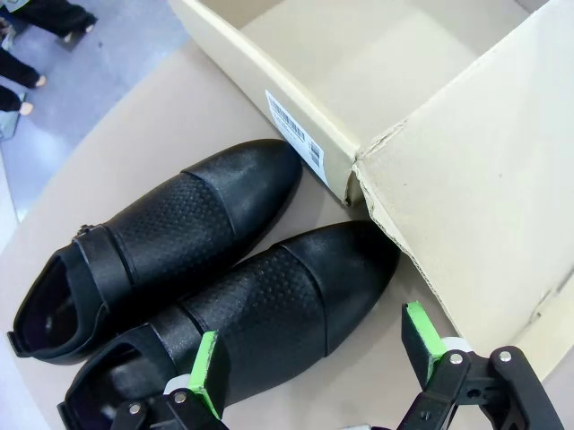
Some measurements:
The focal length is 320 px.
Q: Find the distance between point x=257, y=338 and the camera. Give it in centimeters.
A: Roughly 19.2 centimeters
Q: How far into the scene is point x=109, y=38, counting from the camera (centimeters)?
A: Roughly 138.2 centimeters
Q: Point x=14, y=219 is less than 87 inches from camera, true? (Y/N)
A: Y
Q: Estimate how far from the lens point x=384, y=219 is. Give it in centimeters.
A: Roughly 13.3 centimeters
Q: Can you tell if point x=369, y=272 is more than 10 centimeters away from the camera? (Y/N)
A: Y
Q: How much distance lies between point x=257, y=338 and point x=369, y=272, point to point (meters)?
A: Roughly 0.085 meters
